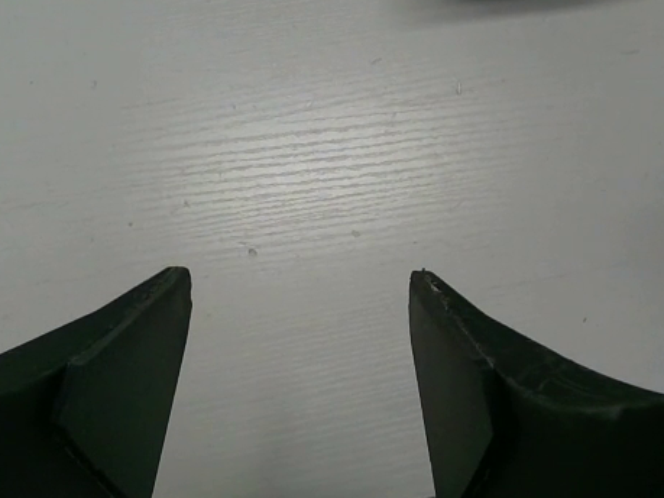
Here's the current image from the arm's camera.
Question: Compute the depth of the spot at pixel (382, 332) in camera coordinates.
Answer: From the viewpoint of this photo, the spot at pixel (382, 332) is 287 mm away.

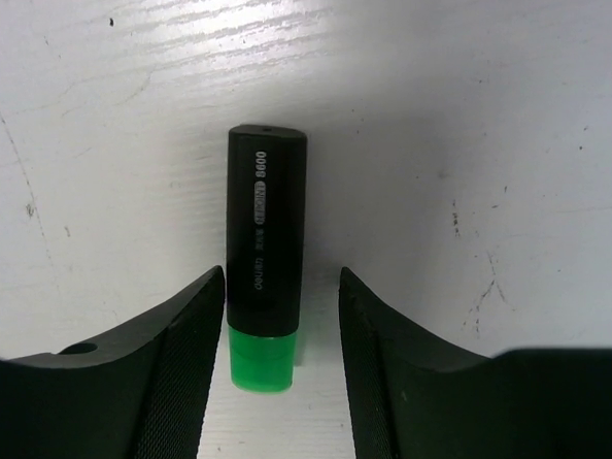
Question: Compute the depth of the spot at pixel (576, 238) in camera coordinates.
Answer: From the viewpoint of this photo, the spot at pixel (576, 238) is 131 mm away.

